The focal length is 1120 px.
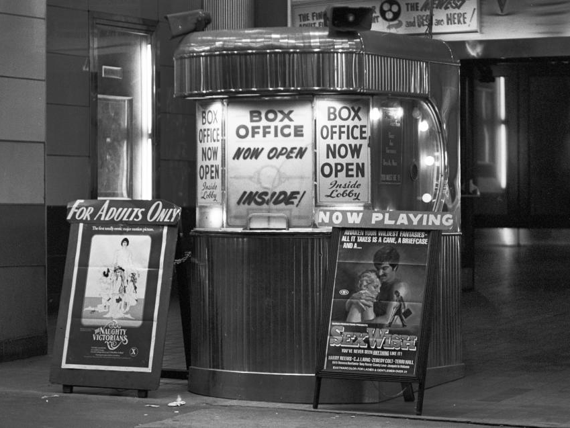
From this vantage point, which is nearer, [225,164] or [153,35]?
[225,164]

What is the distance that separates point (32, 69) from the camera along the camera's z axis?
427 inches

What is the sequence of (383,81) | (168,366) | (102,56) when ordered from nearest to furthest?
(383,81) → (168,366) → (102,56)

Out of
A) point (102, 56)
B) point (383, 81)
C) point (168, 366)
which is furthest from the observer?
point (102, 56)

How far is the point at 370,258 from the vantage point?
8.32m

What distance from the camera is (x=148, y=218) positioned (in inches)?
352

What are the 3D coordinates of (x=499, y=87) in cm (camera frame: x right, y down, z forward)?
(490, -289, 2569)

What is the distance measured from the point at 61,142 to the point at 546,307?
6851 millimetres

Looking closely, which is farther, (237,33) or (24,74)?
(24,74)

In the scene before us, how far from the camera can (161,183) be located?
15740 mm

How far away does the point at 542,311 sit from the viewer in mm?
14833

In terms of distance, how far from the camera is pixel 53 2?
1398 centimetres

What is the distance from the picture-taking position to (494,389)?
9.10 metres

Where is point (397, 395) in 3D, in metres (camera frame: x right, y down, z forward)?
(0.88, 1.42, 8.81)

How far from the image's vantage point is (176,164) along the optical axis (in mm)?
16069

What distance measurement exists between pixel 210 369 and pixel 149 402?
57cm

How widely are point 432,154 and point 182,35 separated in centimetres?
229

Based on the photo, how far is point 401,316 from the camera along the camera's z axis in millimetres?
8177

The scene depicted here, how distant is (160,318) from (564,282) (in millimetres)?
11287

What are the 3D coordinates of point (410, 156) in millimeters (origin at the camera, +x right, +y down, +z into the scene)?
(1021, -464, 9131)

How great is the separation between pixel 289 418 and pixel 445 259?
6.85ft

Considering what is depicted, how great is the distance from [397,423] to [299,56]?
283 centimetres

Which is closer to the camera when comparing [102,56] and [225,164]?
[225,164]
